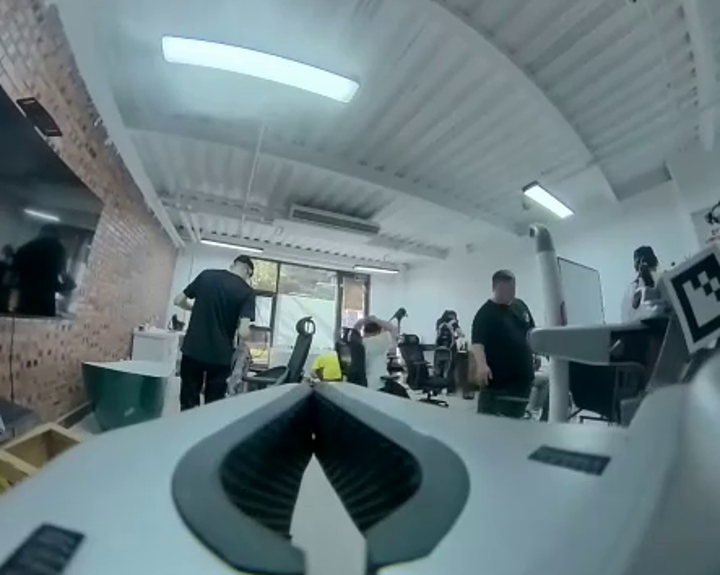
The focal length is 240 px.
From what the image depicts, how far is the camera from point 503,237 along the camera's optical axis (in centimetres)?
476.2

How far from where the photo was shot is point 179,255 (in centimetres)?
434.0

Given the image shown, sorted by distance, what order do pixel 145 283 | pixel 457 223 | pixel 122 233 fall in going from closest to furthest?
pixel 122 233 < pixel 145 283 < pixel 457 223

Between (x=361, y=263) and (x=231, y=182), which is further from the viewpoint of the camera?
(x=361, y=263)

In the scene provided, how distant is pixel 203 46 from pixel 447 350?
5.351 metres

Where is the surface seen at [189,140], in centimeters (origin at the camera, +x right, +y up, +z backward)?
(-163.7, 142.3, -176.5)

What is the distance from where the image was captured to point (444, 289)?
5.492 m

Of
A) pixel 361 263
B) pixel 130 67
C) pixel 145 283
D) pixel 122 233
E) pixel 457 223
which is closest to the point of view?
pixel 130 67

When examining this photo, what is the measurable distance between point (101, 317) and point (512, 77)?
4.225 metres

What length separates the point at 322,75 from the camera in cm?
111.5

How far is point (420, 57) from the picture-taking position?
53.50 inches

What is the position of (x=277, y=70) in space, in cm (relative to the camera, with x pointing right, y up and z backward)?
(-44.2, 125.7, -104.2)

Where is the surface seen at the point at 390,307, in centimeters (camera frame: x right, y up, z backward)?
(77.4, -51.1, -620.9)

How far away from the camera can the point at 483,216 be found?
12.230 feet

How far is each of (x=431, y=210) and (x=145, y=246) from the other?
4360 millimetres

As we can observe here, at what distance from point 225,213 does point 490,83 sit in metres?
3.734

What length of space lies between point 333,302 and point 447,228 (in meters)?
3.011

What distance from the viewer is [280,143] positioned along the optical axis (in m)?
2.170

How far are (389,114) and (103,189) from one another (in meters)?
2.727

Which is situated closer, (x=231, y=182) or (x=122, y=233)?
(x=122, y=233)

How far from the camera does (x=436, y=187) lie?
10.268ft

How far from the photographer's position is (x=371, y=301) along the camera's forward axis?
6464mm

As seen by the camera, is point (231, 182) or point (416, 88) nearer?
point (416, 88)
